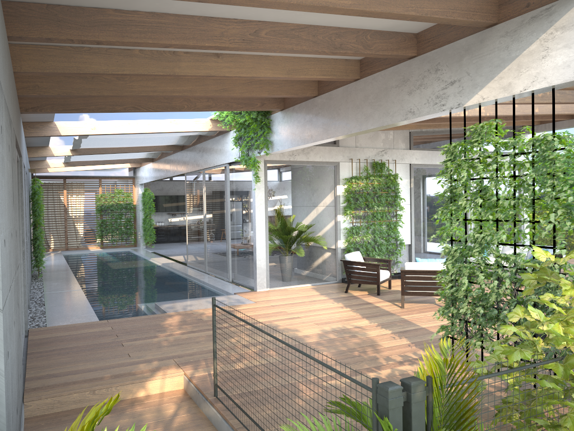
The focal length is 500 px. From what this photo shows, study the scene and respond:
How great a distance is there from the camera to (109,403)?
61.7 inches

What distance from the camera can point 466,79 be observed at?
16.5ft

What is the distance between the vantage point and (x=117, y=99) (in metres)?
7.50

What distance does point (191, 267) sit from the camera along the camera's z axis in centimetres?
1420

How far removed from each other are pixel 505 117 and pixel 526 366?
9.75 metres

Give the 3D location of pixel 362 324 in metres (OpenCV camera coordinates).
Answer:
(1.09, 1.57, 7.18)

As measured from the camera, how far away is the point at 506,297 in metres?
4.83

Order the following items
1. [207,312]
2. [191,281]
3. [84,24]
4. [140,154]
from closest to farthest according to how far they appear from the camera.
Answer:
[84,24] < [207,312] < [191,281] < [140,154]

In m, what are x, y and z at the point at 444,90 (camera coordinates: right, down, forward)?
(1.68, -1.33, 5.30)

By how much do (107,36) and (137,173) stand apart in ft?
58.8

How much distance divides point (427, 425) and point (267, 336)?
4.36 m

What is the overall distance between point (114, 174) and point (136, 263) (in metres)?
6.92

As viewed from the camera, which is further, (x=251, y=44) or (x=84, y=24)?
(x=251, y=44)

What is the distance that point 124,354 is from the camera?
5912 millimetres

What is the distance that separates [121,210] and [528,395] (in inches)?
816

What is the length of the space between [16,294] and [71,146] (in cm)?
1049

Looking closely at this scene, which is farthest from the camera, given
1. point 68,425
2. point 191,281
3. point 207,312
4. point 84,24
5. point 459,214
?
point 191,281

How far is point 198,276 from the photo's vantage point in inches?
493

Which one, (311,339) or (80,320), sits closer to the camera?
(311,339)

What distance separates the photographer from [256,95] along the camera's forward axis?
286 inches

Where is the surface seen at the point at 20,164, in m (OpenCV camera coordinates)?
(-3.69, -0.70, 6.88)

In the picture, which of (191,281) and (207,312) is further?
(191,281)

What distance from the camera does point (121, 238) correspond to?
21.6m
